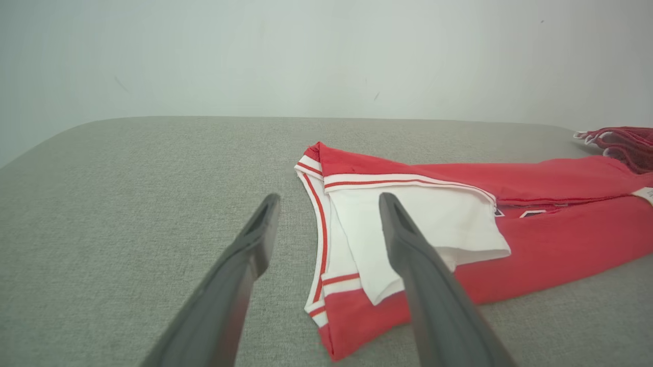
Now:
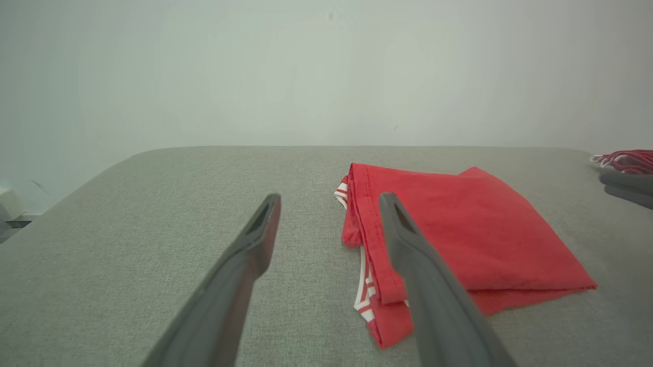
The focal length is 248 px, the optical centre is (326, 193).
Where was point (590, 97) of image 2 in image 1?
[574, 72]
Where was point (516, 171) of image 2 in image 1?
[499, 147]
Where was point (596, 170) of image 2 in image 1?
[579, 147]
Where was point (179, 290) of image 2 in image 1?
[99, 293]
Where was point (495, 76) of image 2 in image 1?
[480, 44]
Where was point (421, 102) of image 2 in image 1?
[401, 70]
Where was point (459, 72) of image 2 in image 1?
[443, 38]
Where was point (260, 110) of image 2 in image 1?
[222, 75]
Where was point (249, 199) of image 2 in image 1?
[197, 178]
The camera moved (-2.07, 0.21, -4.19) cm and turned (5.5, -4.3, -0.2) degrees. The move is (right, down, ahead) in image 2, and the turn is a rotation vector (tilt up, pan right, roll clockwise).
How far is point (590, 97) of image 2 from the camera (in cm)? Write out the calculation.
In image 1: (574, 72)
Lens distortion: too large to triangulate
Depth by eye ≈ 63.9 cm
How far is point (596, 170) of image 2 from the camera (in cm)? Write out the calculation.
In image 1: (579, 147)
Lens distortion: too large to triangulate
Depth by eye ≈ 43.7 cm
